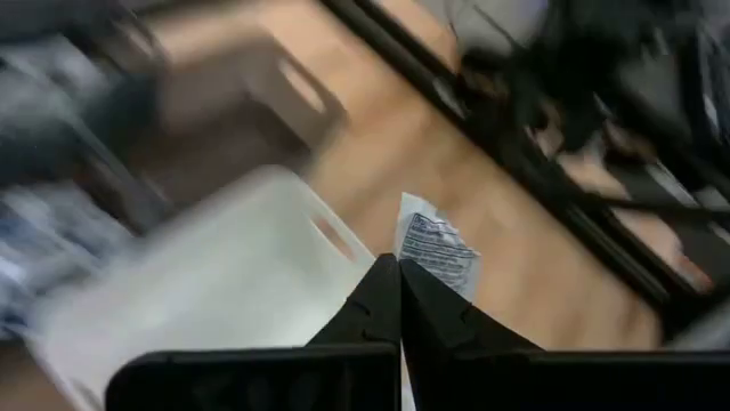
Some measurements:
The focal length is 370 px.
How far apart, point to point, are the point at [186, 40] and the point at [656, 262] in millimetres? about 717 mm
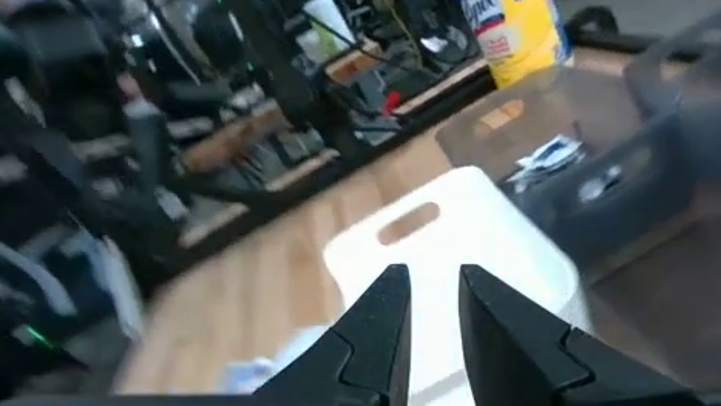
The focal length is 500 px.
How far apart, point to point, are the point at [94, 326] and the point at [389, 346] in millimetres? about 886 mm
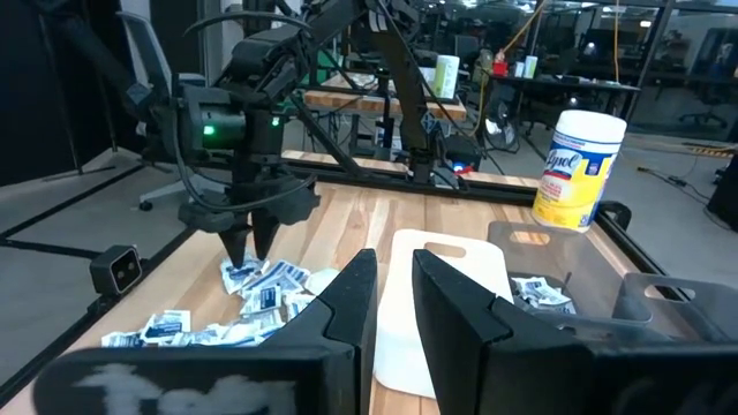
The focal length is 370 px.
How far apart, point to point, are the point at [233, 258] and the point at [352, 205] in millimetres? about 310 mm
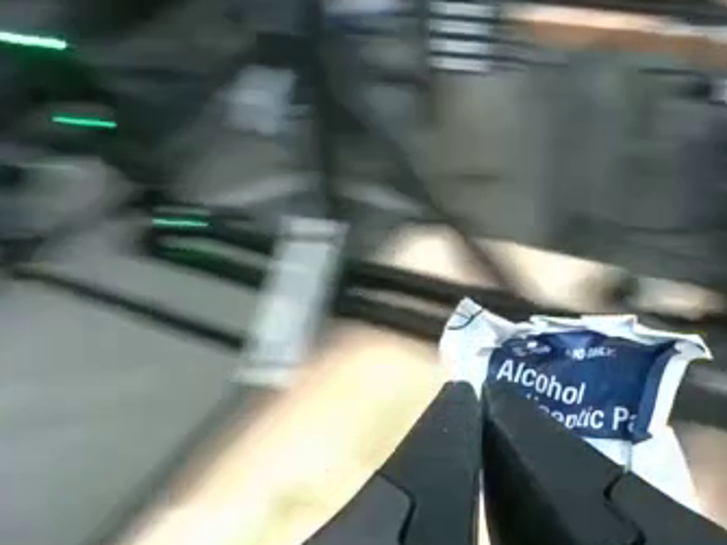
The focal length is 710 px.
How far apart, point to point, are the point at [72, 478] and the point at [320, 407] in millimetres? about 1296 mm
